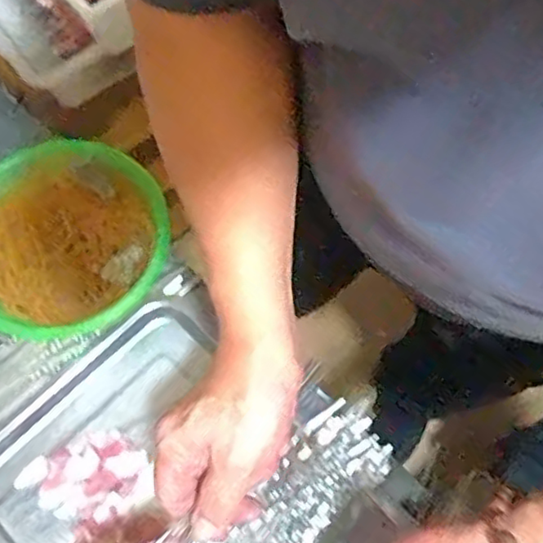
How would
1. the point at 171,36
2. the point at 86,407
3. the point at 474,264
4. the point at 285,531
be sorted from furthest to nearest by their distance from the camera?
the point at 86,407 > the point at 285,531 > the point at 171,36 > the point at 474,264

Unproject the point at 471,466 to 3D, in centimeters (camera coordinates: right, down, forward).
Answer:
(16.1, 15.7, 50.1)

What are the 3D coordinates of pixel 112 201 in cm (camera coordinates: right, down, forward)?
(-14.1, -6.2, 57.3)

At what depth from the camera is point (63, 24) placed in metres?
0.797

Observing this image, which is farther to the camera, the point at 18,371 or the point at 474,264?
the point at 18,371

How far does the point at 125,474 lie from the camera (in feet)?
1.698

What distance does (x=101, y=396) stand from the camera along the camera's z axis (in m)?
0.550

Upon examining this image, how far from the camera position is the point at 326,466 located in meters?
0.511

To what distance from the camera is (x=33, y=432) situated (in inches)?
21.21

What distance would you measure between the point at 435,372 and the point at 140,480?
25.7 centimetres

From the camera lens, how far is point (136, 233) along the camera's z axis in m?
0.566

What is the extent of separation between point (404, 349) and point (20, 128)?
2.107 feet

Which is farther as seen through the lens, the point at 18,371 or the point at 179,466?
the point at 18,371

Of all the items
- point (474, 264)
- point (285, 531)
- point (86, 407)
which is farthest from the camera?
point (86, 407)

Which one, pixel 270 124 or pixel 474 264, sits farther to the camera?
pixel 270 124

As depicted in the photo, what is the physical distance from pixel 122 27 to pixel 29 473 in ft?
1.544

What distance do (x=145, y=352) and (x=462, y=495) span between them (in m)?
0.289

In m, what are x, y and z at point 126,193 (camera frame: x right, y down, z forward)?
(-0.128, -0.069, 0.574)

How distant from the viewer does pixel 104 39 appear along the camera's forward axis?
72.0cm

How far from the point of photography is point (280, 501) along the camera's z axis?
49.8 centimetres

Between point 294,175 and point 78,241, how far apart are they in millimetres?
249

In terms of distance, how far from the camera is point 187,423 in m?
0.377

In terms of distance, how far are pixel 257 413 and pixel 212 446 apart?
1.25 inches
